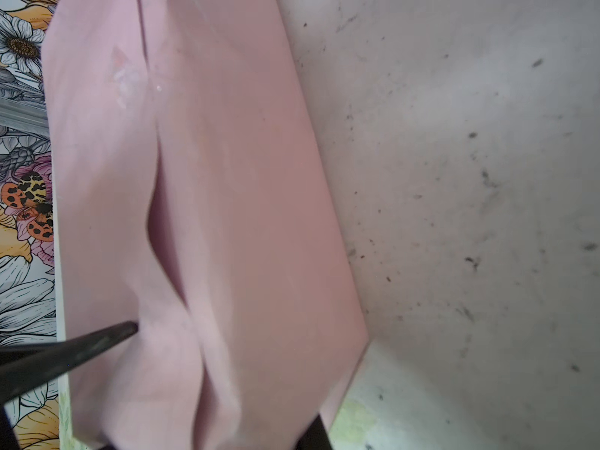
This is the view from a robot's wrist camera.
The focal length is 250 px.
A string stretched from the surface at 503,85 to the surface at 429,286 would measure 66 millimeters.
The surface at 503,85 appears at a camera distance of 87 millimeters.
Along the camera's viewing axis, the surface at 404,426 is 98 millimeters out.
